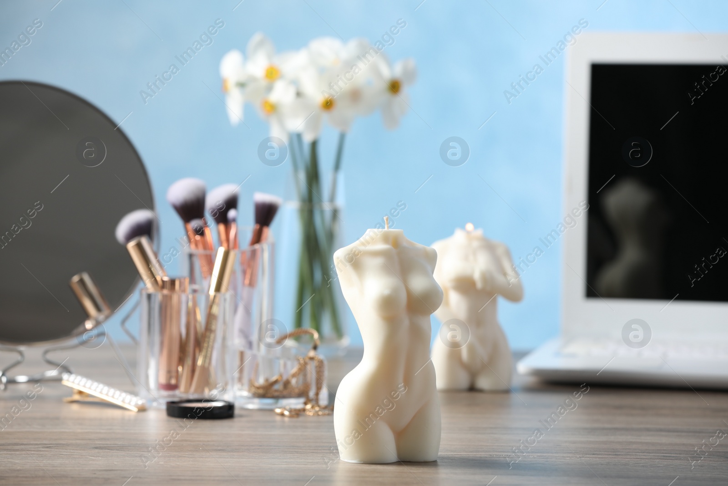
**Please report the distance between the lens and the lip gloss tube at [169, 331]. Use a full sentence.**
From the lens, the lip gloss tube at [169, 331] is about 54.8 cm away.

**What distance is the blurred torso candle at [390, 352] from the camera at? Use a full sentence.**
The blurred torso candle at [390, 352] sits 44.2 cm from the camera.

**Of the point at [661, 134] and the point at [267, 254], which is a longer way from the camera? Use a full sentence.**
From the camera's viewpoint, the farther of the point at [661, 134] and the point at [267, 254] is the point at [661, 134].

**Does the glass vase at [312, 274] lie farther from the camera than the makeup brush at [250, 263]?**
Yes.

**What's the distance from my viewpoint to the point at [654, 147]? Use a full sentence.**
Along the camera's viewing axis, the point at [654, 147] is 74.5 cm out.

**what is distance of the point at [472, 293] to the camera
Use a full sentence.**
The point at [472, 293] appears at a camera distance of 59.5 cm.

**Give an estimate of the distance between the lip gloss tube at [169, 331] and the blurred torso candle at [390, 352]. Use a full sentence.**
The distance from the lip gloss tube at [169, 331] to the blurred torso candle at [390, 352] is 15.3 cm.

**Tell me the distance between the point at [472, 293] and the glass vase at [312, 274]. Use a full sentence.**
Taking depth into account, the point at [472, 293] and the glass vase at [312, 274] are 16.1 cm apart.

